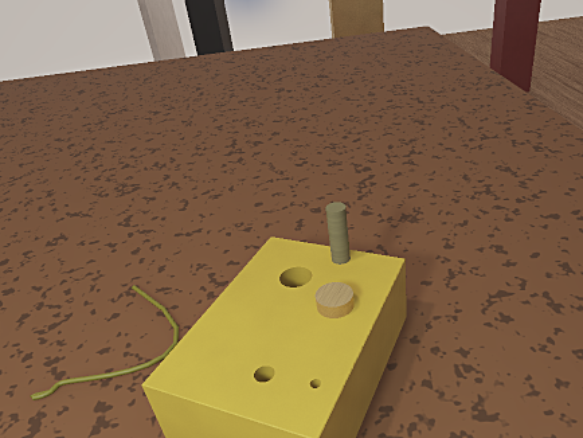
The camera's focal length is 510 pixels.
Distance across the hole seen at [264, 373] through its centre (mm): 11
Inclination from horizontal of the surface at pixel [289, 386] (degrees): 0
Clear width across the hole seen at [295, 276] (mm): 21
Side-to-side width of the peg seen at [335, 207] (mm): 13
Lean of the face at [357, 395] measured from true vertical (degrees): 0
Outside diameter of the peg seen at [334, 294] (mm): 22
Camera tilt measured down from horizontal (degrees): 31
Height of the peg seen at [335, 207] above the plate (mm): 40
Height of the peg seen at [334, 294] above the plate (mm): 9
